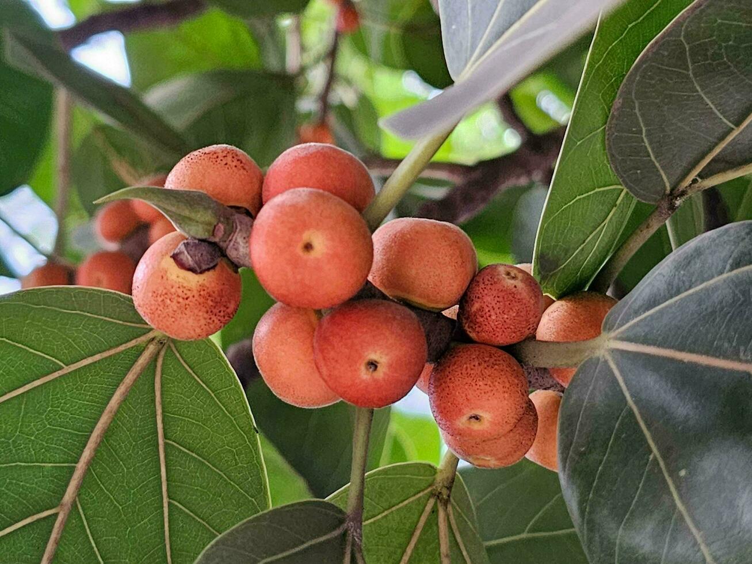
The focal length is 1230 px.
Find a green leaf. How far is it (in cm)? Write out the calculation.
Pixel: (97, 92)
Endpoints: (5, 35), (186, 149)
Size in the image = sqrt((186 - 5)^2 + (149 - 35)^2) = 214 px
Physical size: about 5.0 cm
Depth = focal length * physical size / size in the image = 1230 * 5.0 / 214 = 28.7 cm
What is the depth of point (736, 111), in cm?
19.9
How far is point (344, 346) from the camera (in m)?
0.187
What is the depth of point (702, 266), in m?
0.193
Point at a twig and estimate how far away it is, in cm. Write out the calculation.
Pixel: (61, 164)
Endpoints: (60, 254), (63, 88)
Size in the image = sqrt((63 - 60)^2 + (254 - 88)^2) = 166 px
Physical size: about 4.5 cm
Depth = focal length * physical size / size in the image = 1230 * 4.5 / 166 = 33.3 cm
